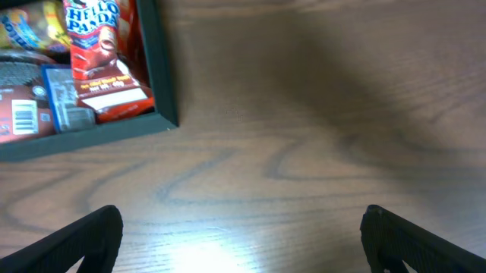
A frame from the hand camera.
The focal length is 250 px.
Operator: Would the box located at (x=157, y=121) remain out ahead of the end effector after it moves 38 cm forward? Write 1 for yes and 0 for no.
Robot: 0
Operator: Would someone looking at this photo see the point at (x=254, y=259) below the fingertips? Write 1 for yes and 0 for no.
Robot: 1.
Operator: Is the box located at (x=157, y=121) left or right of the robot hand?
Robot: Left.
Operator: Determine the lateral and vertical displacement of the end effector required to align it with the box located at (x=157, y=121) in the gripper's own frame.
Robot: 8.9 cm to the left; 2.4 cm down.
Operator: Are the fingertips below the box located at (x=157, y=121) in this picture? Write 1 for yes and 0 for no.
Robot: 1.
